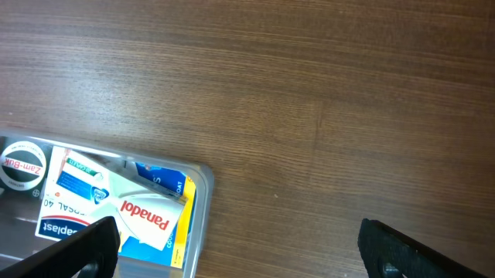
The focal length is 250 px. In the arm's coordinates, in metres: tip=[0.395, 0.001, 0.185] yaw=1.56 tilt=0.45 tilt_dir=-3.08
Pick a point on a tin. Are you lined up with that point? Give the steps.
Tin: at (19, 164)
Spot straight below the gripper: (251, 171)
Gap right in the image ≈ -0.259 m
Gap up in the image ≈ 0.008 m
Image right, in the arm's axes = (cos(yaw), sin(yaw)) = (cos(1.56), sin(1.56)) = (0.011, 1.000)
Image up, in the arm's axes = (-sin(yaw), cos(yaw)) = (-1.000, 0.011)
Move = gap right × image right + gap up × image up = -0.259 × (0.011, 1.000) + 0.008 × (-1.000, 0.011) = (-0.011, -0.259) m
Target = tip + move = (0.395, 0.001) + (-0.011, -0.259) = (0.384, -0.258) m
Length of the move = √((-0.011)² + (-0.259)²) = 0.259 m
Lined up (within 0.02 m)? 0.259 ≥ 0.02, so no
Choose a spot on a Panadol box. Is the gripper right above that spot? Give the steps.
Panadol box: at (143, 212)
Spot straight below the gripper: (251, 171)
Gap right in the image ≈ -0.102 m
Gap up in the image ≈ -0.034 m
Image right, in the arm's axes = (cos(yaw), sin(yaw)) = (cos(1.56), sin(1.56)) = (0.011, 1.000)
Image up, in the arm's axes = (-sin(yaw), cos(yaw)) = (-1.000, 0.011)
Move = gap right × image right + gap up × image up = -0.102 × (0.011, 1.000) + (-0.034) × (-1.000, 0.011) = (0.033, -0.102) m
Target = tip + move = (0.395, 0.001) + (0.033, -0.102) = (0.428, -0.101) m
Length of the move = √(0.033² + (-0.102)²) = 0.107 m
Lined up (within 0.02 m)? 0.107 ≥ 0.02, so no
